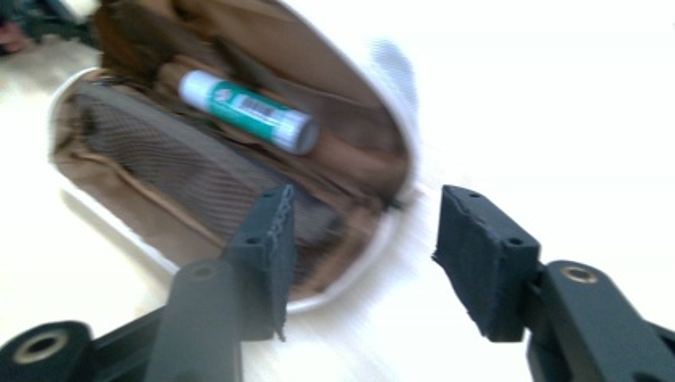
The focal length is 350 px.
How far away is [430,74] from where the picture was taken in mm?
270

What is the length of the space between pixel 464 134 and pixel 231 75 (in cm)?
15.6

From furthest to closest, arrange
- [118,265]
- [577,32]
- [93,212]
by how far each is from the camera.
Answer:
[577,32] → [93,212] → [118,265]

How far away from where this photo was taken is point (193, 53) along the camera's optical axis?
0.800 feet

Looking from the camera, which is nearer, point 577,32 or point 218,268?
point 218,268

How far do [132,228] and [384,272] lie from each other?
0.439 ft

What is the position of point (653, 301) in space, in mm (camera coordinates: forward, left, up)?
(166, -153, -53)

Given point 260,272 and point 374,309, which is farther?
point 374,309

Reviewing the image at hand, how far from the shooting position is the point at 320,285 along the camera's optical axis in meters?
0.157

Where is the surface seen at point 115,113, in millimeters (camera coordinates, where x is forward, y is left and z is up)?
(191, 123, 43)

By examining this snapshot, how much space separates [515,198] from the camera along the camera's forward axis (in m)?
0.202

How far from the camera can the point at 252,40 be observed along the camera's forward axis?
0.531ft

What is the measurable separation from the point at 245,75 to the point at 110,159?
0.103 meters

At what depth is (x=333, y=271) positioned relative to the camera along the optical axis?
0.157 m

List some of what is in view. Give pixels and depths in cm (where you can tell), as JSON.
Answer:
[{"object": "pouch", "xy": [239, 150]}, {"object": "tube", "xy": [242, 110], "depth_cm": 20.8}]

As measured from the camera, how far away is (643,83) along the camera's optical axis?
25.2 cm

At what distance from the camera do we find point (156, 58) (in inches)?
10.03

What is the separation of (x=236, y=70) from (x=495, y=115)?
0.577ft
